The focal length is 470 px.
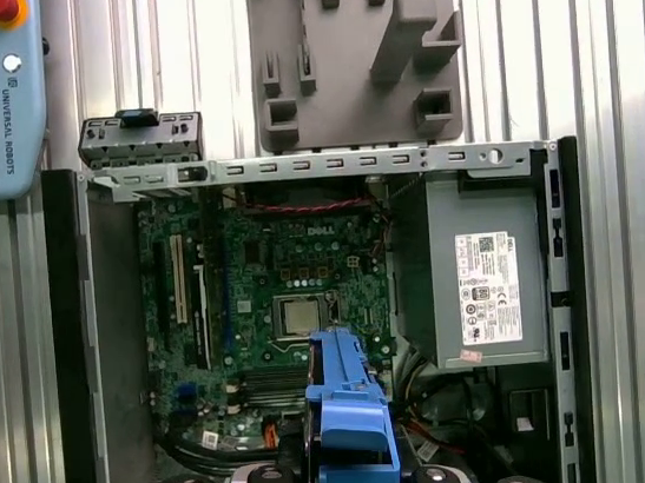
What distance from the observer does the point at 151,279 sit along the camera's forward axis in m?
0.46

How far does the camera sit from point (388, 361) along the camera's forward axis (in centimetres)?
46.1

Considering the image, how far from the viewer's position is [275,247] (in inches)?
18.19

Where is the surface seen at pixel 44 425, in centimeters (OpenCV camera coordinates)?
(-28.8, 19.1, 46.8)

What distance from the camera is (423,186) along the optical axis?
1.095ft

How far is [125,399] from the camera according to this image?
402 mm

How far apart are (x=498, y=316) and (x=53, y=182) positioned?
31.5 cm

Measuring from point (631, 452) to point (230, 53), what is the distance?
59.8cm

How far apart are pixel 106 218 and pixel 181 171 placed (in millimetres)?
103

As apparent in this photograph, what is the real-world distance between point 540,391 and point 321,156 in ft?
0.74

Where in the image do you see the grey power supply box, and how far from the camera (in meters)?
(487, 282), 0.326 meters

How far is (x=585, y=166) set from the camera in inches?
19.48

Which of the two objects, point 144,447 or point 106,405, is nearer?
point 106,405

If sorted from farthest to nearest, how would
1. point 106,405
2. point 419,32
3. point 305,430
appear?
point 419,32 > point 106,405 > point 305,430

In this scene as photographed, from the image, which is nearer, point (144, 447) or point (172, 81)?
point (144, 447)

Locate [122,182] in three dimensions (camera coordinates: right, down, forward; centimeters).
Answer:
(-13.2, -3.9, 30.5)

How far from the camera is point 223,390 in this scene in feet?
1.49

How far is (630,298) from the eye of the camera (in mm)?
493
